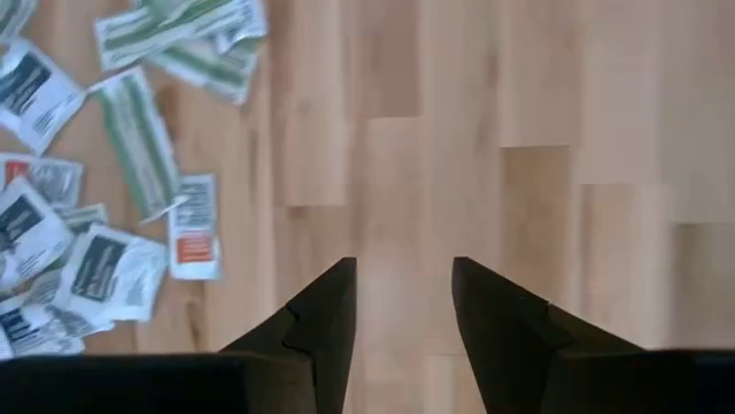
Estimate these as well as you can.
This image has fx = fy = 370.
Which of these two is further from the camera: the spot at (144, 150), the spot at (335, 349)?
spot at (144, 150)
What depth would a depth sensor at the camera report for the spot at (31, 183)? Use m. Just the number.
0.227
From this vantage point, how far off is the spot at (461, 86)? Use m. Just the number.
0.207
